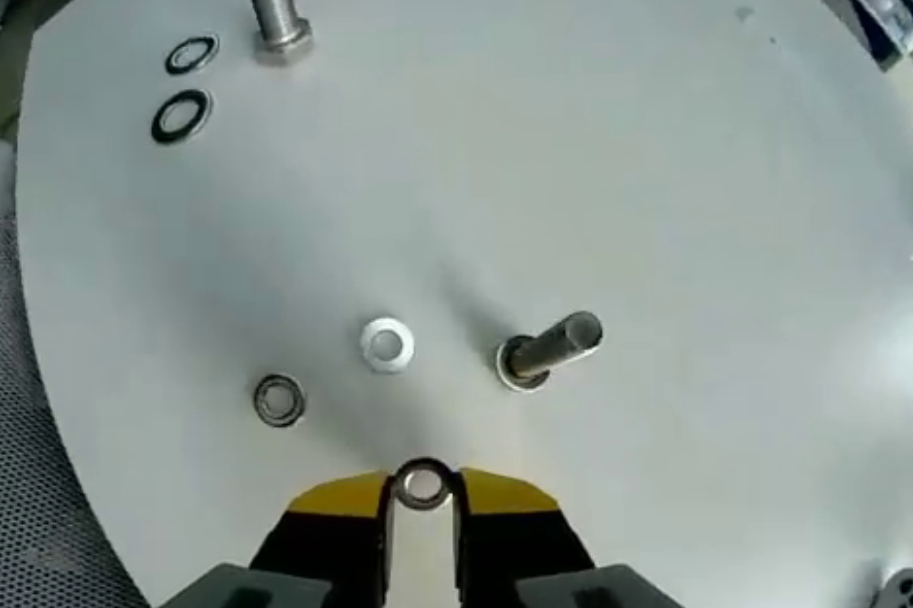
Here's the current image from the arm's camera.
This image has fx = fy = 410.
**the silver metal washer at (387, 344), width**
~1.9 cm

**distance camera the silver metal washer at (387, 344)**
~14.0 cm

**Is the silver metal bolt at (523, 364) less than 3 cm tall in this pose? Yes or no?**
no

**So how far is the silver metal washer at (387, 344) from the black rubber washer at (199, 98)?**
~15.8 cm

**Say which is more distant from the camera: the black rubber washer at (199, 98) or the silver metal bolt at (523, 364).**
the black rubber washer

